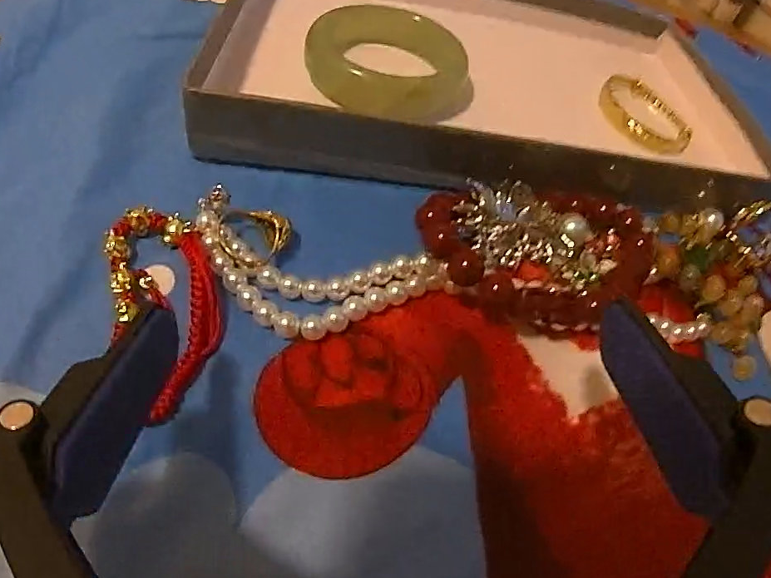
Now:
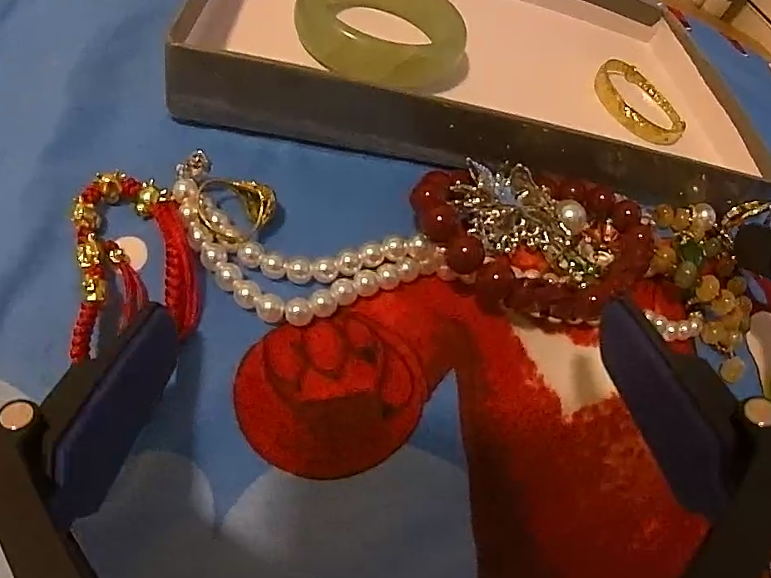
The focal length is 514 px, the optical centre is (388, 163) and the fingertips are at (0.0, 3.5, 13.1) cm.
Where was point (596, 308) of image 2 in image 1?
[597, 314]
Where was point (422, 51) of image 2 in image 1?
[426, 82]
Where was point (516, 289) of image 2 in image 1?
[517, 299]
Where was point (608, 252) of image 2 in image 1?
[610, 261]
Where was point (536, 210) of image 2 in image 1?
[538, 225]
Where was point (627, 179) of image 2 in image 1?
[632, 189]
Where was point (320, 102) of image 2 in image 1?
[331, 136]
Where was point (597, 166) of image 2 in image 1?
[601, 179]
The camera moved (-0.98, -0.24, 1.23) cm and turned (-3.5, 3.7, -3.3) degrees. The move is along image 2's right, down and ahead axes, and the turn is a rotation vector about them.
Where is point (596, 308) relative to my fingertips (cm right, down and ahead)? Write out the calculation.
In image 1: (597, 314)
Lens distortion: large, but it mostly cancels out here
Without the rotation = (597, 314) rotated by (3.5, -3.7, 3.3) degrees = (549, 288)
Parallax in x = 549 − 596 = -47 px
Pixels from centre = 549 − 388 = 161 px
Depth = (focal length × move right − pixels from centre × move ahead) / parallax = (514 × (-0.98) − 161 × 1.23) / (-47) = (-503.72 − 198.03) / (-47) = -701.75 / (-47) = 14.9 cm
Right of the camera ≈ 6.6 cm
Down from the camera ≈ 4.6 cm
From the fingertips = (right, down, depth) − fingertips = (6.6, 4.6, 14.9) − (0.0, 3.5, 13.1) = (6.6, 1.1, 1.8) cm
Would the fingertips close on that exact spot? no
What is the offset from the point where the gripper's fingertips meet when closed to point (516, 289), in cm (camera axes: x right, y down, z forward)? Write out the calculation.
In image 1: (517, 299)
Lens distortion: small
Without the rotation = (517, 299) rotated by (3.5, -3.7, 3.3) degrees = (474, 270)
Parallax in x = 474 − 516 = -42 px
Pixels from centre = 474 − 388 = 86 px
Depth = (focal length × move right − pixels from centre × move ahead) / parallax = (514 × (-0.98) − 86 × 1.23) / (-42) = (-503.72 − 105.78) / (-42) = -609.5 / (-42) = 14.5 cm
Right of the camera ≈ 3.7 cm
Down from the camera ≈ 3.7 cm
From the fingertips = (right, down, depth) − fingertips = (3.7, 3.7, 14.5) − (0.0, 3.5, 13.1) = (3.7, 0.2, 1.4) cm
Would the fingertips close on that exact spot? maybe
